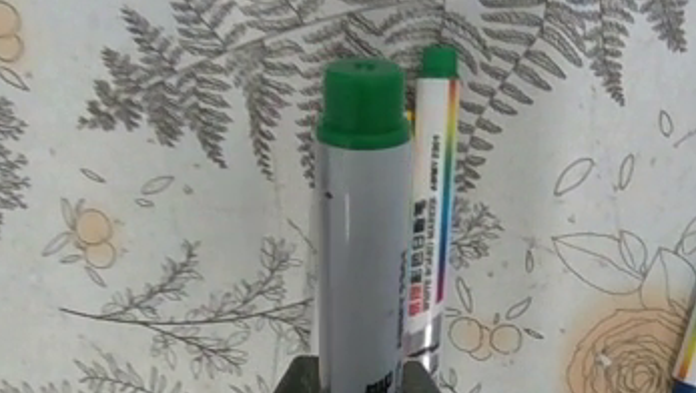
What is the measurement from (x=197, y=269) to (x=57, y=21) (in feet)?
0.24

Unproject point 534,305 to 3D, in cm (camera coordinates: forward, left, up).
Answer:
(22.6, -4.9, -2.9)

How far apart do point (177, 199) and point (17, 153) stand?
0.150ft

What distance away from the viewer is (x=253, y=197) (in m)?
0.23

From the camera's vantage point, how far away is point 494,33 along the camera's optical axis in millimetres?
222

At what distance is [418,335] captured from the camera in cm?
22.1

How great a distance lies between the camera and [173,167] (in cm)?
23.4

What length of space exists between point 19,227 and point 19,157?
1.9 centimetres

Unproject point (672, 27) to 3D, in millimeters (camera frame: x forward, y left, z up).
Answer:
(217, -81, 42)

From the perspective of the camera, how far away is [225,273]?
0.23 m

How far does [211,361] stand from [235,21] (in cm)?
9.1

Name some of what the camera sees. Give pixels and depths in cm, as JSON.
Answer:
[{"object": "grey-white pen", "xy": [364, 225], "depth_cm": 10.3}]

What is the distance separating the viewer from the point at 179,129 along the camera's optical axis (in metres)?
0.23

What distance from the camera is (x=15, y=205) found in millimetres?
239

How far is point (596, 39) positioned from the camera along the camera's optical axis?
0.22 m
